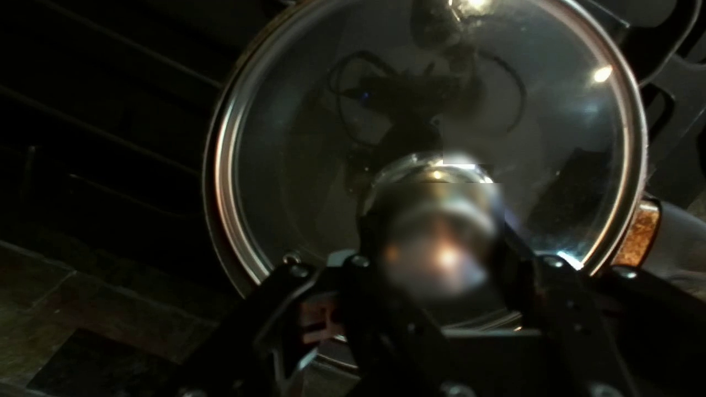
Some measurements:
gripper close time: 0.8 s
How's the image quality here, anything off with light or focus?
It's dim with some bright glare spots, and the nearest shiny part is blurry.

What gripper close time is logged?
The logged gripper close time is 0.8 s.

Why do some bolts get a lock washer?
A lock washer helps keep the fastener from working loose under vibration.

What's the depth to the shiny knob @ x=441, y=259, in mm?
roughly 147 millimeters

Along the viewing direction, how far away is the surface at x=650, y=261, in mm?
roughly 201 millimeters

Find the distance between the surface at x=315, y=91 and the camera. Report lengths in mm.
roughly 172 millimeters

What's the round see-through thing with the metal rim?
A glass lid

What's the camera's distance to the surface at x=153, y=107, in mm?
roughly 298 millimeters

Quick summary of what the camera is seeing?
A wrist or gripper camera is looking down at a pot or pan with a clear lid, with dark gripper parts along the bottom of the view.

